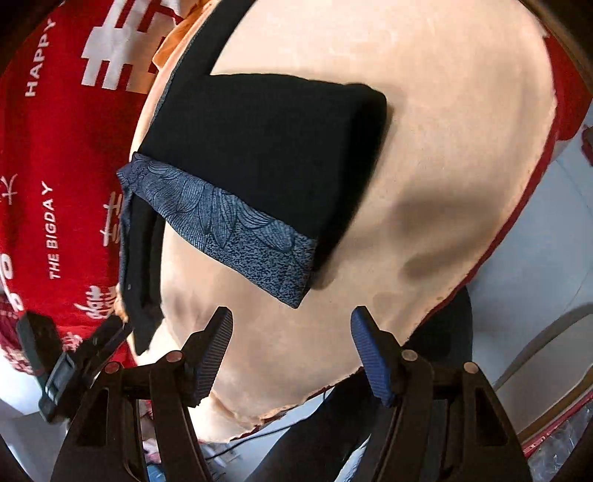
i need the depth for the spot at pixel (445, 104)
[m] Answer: about 0.094 meters
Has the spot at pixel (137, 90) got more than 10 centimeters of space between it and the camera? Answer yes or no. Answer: yes
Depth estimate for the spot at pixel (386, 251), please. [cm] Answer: about 13.8 centimeters
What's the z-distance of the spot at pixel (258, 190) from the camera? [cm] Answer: about 13.8 centimeters
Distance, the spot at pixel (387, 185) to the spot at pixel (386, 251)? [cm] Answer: about 4.2 centimeters
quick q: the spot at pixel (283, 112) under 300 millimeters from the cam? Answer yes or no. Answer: yes
